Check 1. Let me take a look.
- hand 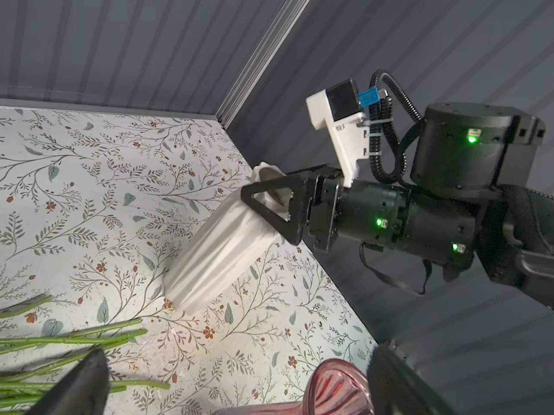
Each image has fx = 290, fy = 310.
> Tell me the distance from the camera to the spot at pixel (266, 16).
about 28.1 inches
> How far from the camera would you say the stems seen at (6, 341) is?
about 10.7 inches
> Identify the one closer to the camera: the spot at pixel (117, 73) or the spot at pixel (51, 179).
the spot at pixel (51, 179)
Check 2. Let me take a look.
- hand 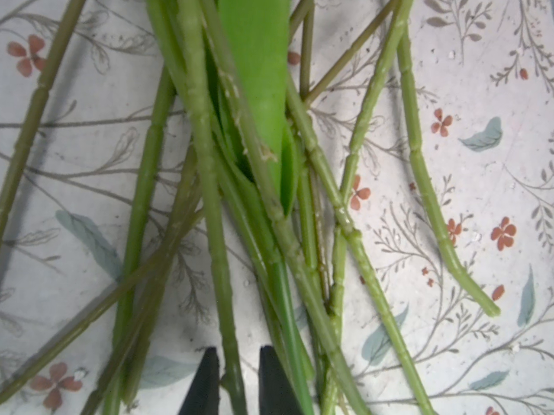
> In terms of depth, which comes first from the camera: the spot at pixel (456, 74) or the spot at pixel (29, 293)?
the spot at pixel (29, 293)
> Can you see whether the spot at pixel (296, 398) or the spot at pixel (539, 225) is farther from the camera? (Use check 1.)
the spot at pixel (296, 398)
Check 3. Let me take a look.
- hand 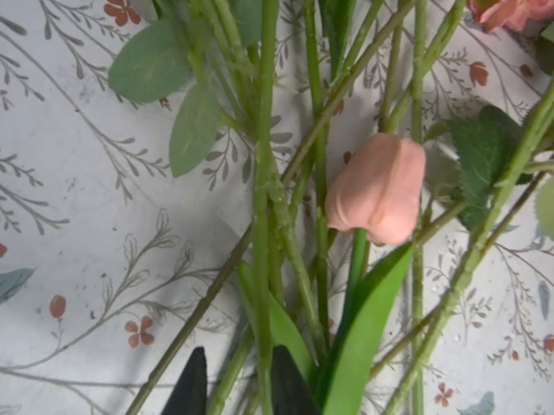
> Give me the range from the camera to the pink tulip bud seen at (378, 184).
about 4.3 inches
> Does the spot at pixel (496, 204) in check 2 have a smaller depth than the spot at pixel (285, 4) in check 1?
yes
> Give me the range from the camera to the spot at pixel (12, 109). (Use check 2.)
about 3.2 inches
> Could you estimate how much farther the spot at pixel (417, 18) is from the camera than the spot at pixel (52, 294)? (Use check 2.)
about 1.8 inches
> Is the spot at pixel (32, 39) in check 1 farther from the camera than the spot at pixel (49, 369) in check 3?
yes
